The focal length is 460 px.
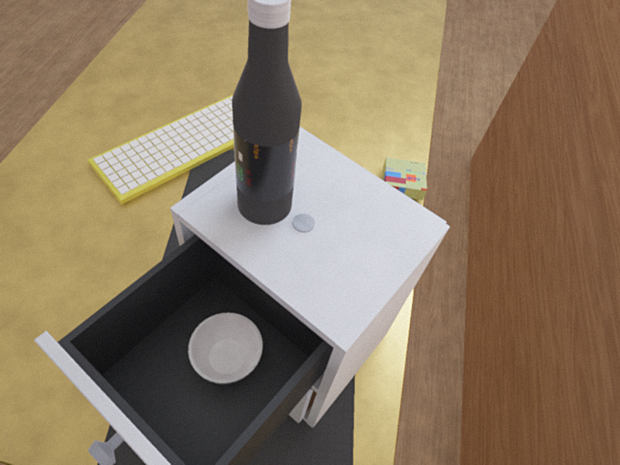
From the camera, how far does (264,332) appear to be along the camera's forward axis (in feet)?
1.861

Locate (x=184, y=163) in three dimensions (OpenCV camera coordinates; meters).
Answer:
(-0.251, -0.138, 0.910)

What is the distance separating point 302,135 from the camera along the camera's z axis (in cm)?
57.0

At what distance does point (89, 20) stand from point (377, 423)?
2.606 m

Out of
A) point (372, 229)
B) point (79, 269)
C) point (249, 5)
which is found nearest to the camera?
point (249, 5)

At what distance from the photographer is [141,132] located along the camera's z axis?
971mm

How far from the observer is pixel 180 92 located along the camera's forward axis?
3.461 ft

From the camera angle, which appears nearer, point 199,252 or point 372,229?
point 372,229

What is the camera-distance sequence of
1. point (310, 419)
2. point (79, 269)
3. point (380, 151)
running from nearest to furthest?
point (310, 419) → point (79, 269) → point (380, 151)

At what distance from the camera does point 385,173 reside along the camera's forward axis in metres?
0.929

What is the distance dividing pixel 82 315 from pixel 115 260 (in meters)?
0.109

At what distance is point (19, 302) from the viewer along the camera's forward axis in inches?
28.70

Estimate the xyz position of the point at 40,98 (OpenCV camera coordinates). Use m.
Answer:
(-1.220, -0.605, 2.068)

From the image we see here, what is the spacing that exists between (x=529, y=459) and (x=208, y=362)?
81.0 centimetres

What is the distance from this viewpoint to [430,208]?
1910 mm

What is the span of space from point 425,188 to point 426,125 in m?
0.229

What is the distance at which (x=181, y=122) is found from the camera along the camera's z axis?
97.4 centimetres

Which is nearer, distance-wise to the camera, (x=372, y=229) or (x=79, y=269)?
(x=372, y=229)

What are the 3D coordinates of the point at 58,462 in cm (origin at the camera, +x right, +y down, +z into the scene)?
(-33.4, 30.6, 60.7)

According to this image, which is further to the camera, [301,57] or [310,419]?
[301,57]

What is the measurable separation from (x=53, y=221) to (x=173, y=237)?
0.713ft

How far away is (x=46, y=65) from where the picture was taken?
7.229 feet

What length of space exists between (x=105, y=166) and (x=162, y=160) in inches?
4.17
